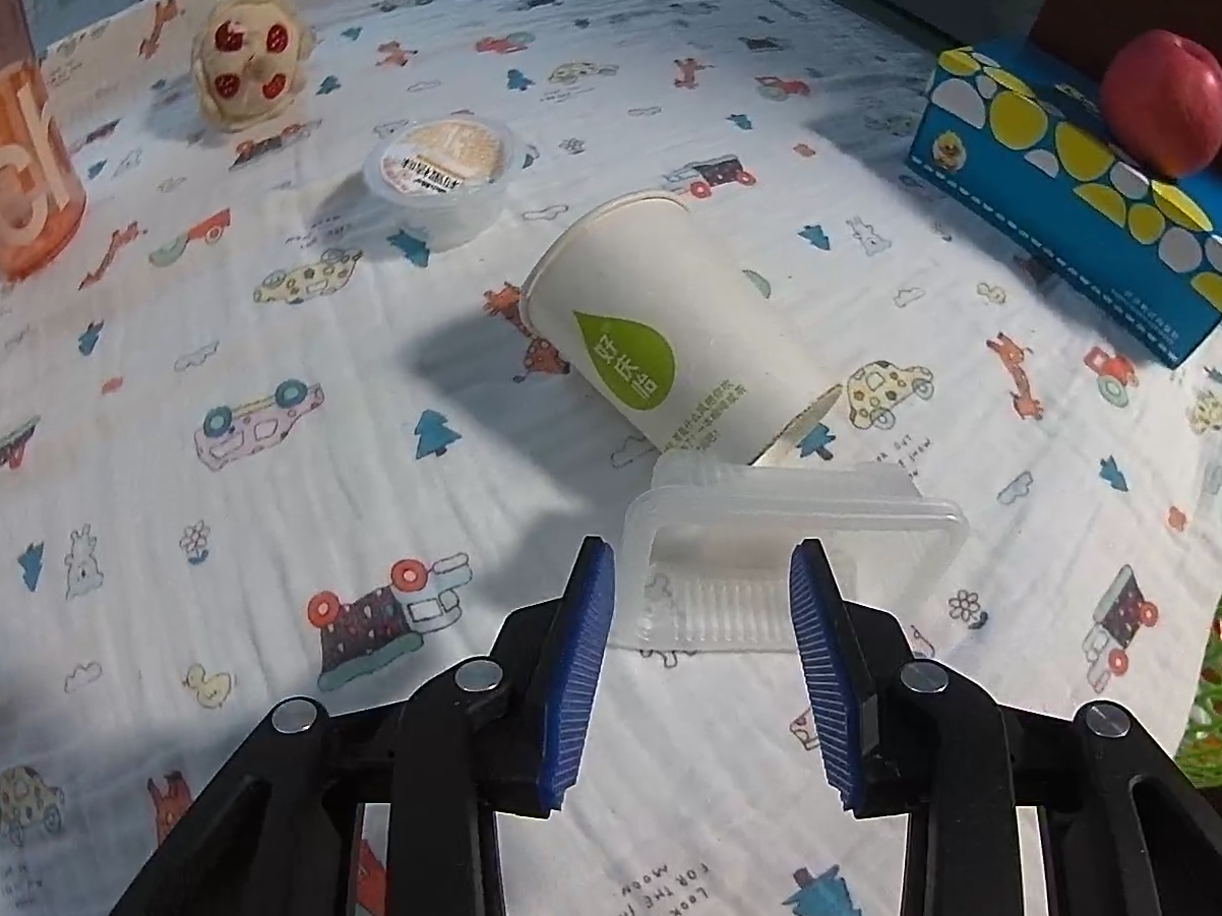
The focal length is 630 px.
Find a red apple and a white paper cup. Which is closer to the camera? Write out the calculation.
Red apple: at (1166, 98), depth ≈ 23.2 cm
White paper cup: at (673, 321), depth ≈ 17.1 cm
Depths: 17.1 < 23.2
Closer: white paper cup
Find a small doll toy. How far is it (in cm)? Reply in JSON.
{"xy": [247, 62], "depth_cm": 23.7}
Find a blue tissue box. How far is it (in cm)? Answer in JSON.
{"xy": [1086, 189], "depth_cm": 28.3}
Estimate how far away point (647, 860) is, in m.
0.13
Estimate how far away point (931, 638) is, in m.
0.18
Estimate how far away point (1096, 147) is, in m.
0.27
